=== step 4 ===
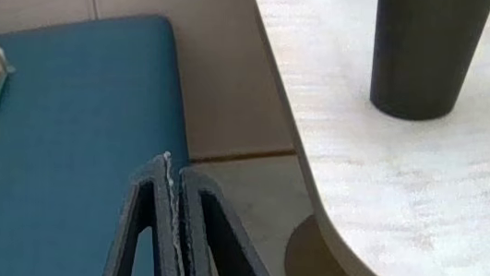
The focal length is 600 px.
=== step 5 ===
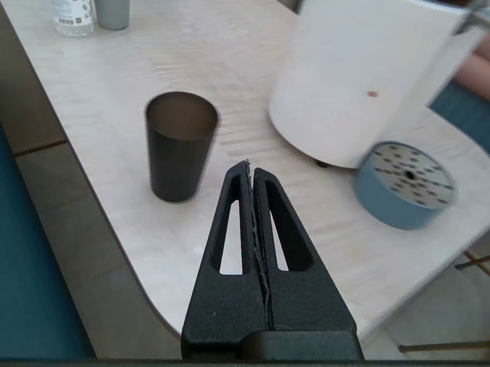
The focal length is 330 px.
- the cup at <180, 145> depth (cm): 32.8
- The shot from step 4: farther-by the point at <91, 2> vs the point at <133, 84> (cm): 31.2
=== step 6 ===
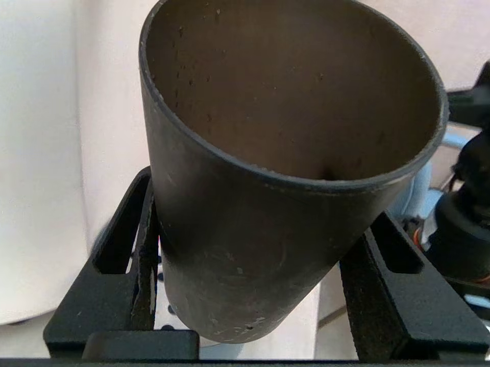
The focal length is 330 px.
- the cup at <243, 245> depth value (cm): 9.9
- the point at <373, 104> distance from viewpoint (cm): 13.2
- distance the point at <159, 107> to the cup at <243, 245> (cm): 4.6
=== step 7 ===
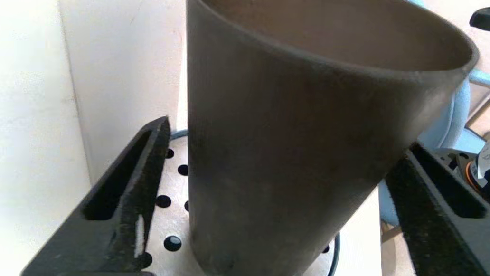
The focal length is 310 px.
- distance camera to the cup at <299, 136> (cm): 7.1
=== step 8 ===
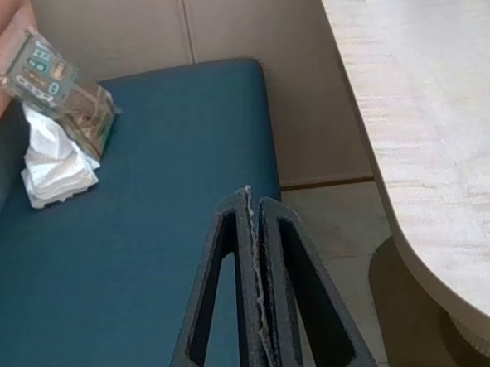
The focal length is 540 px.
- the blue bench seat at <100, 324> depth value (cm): 79.3
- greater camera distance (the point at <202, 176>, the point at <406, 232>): point at <202, 176>
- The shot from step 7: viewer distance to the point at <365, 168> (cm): 8.0
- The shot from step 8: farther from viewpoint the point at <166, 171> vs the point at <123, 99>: point at <123, 99>
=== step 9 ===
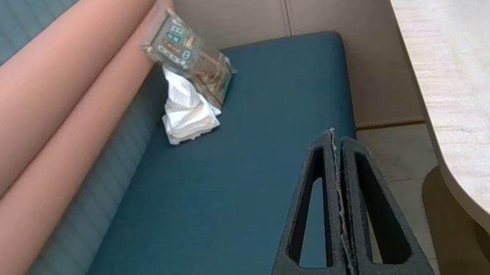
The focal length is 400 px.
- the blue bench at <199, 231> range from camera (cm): 84.7
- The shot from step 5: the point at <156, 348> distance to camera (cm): 107.6
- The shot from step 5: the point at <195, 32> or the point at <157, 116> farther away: point at <195, 32>
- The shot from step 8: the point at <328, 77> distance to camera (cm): 164.3
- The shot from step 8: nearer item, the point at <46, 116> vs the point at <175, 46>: point at <46, 116>
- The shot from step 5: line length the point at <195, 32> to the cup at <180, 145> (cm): 51.5
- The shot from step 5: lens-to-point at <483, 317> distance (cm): 148.8
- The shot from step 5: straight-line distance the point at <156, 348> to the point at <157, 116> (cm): 97.3
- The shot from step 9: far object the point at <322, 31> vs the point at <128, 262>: point at <322, 31>
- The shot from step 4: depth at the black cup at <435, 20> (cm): 44.2
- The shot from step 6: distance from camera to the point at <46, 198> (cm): 15.8
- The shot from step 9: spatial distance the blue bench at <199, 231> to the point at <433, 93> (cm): 56.4
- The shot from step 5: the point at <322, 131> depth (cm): 47.0
